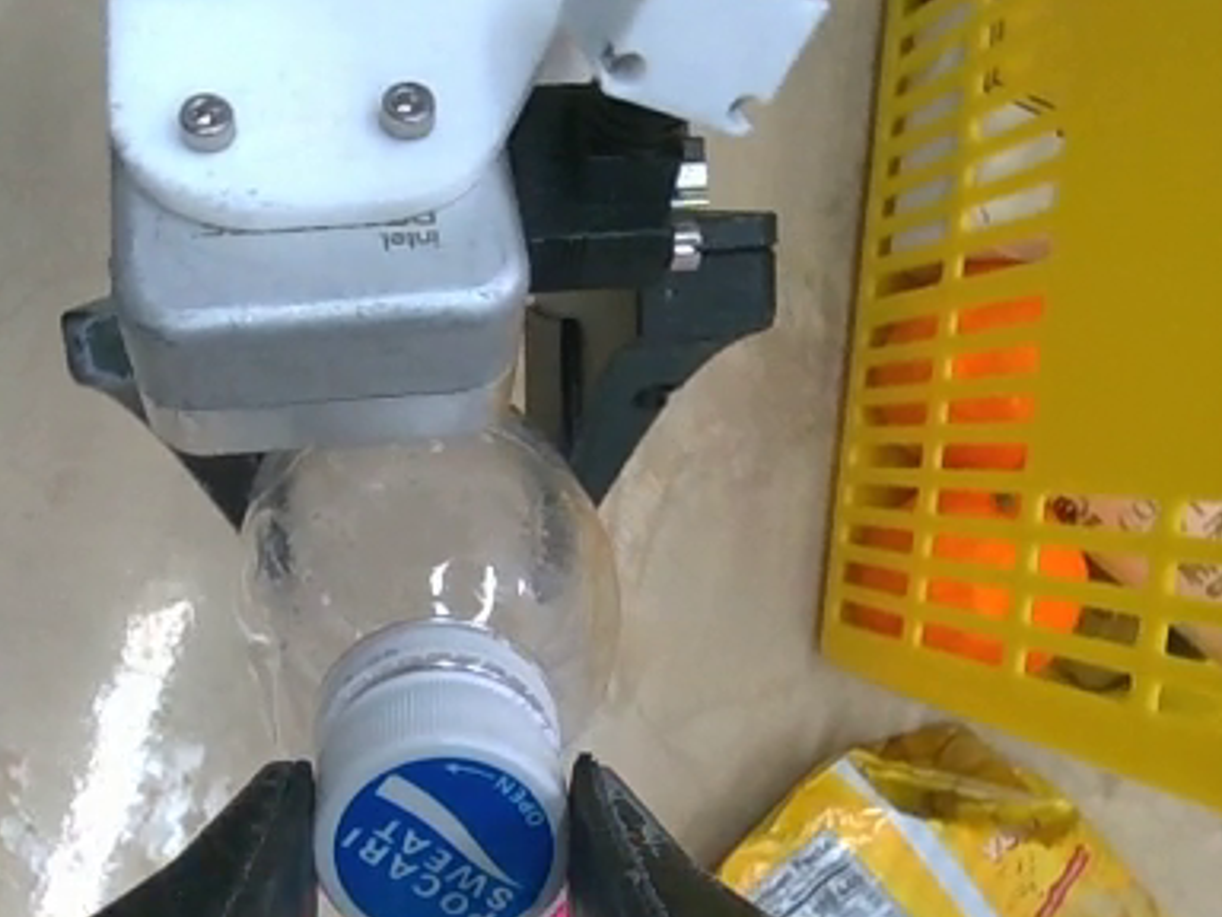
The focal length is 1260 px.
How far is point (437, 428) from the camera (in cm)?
14.3
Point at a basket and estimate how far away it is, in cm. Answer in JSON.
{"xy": [1140, 507], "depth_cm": 33.6}
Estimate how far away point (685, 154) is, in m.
0.132
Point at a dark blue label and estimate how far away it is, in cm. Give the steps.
Pixel: (447, 845)
Opposite edges: (335, 850), (555, 850)
Apparent size = 555 − 335 = 220 px
Physical size ≈ 2.4 cm
Depth = focal length × physical size ÷ apparent size = 1260 × 2.4 ÷ 220 = 13.7 cm
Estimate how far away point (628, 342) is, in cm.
19.7
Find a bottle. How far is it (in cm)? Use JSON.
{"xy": [434, 603], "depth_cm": 16.0}
